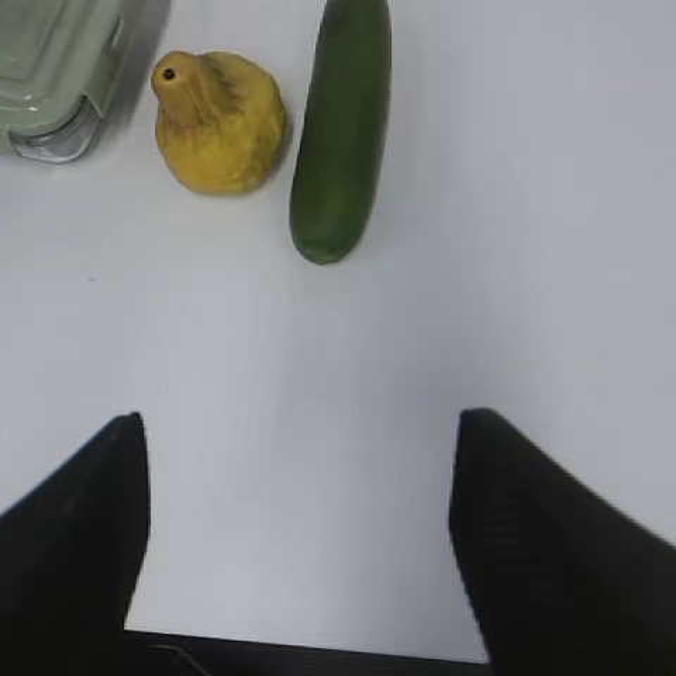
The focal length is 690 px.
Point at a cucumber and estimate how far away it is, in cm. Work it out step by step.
Position in the image: (342, 137)
Edge pixels: (304, 124), (383, 137)
Size in the image = sqrt((383 - 304)**2 + (137 - 124)**2) = 80 px
Actual size ~ 4.2 cm
Depth = focal length * actual size / size in the image = 690 * 4.2 / 80 = 36.2 cm
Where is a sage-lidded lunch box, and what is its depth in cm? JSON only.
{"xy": [2, 76], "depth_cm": 34.0}
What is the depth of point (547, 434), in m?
0.337
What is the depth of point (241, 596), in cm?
31.7
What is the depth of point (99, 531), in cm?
9.4
